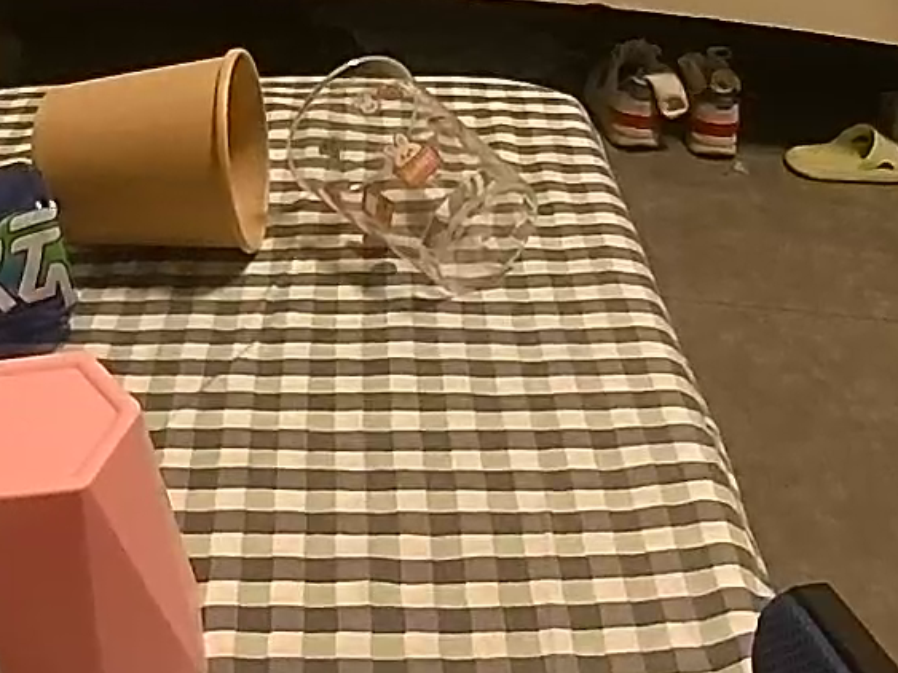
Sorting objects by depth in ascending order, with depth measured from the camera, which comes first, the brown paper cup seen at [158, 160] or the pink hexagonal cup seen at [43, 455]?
the pink hexagonal cup
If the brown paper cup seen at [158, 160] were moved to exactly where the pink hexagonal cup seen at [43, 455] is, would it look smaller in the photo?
no
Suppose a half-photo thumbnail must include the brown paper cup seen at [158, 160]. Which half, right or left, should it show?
left
